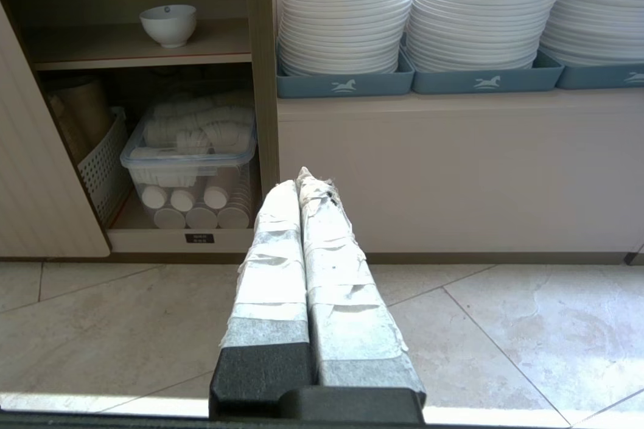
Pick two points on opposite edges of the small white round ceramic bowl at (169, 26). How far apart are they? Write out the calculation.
Physical size ~ 10.2 cm
Opposite edges: (143, 26), (195, 26)
Apparent size = 195 - 143 = 52 px
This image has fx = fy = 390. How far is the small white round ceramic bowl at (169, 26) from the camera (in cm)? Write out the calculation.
Depth = focal length * physical size / apparent size = 390 * 10.2 / 52 = 76.5 cm
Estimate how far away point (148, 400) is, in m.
0.75
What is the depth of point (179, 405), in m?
0.74
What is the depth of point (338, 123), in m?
0.77
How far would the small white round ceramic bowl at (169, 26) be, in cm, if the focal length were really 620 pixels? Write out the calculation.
Depth = focal length * physical size / apparent size = 620 * 10.2 / 52 = 121.6 cm
